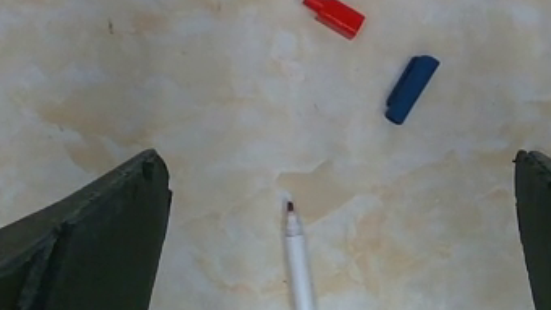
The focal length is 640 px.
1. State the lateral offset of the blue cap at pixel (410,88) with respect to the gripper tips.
Right: 3.7 cm
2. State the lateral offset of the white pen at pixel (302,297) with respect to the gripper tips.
Left: 2.0 cm
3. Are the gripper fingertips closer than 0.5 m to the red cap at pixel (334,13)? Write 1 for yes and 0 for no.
1
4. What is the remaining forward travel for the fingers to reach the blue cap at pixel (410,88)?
Roughly 14.2 cm
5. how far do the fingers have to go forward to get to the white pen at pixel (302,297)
Roughly 4.3 cm
